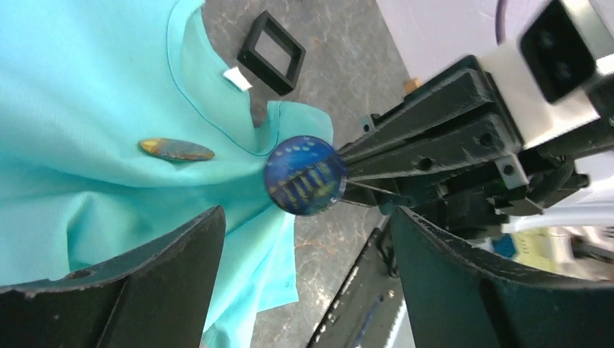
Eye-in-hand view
| finger-to-blue brooch at (304, 175) gap | 27 millimeters. |
